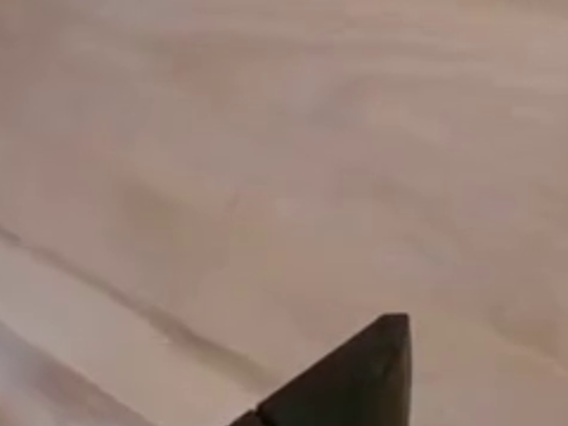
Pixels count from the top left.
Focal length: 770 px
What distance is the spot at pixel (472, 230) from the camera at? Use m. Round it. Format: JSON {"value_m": 0.23}
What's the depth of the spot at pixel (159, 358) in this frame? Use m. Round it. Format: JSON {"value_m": 0.35}
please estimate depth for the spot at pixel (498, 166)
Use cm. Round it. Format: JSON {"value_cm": 22}
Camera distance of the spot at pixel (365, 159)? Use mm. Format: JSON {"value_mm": 259}
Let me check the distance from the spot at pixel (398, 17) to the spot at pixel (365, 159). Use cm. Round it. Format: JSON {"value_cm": 5}
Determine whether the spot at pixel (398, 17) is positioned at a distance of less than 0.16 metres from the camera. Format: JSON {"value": false}
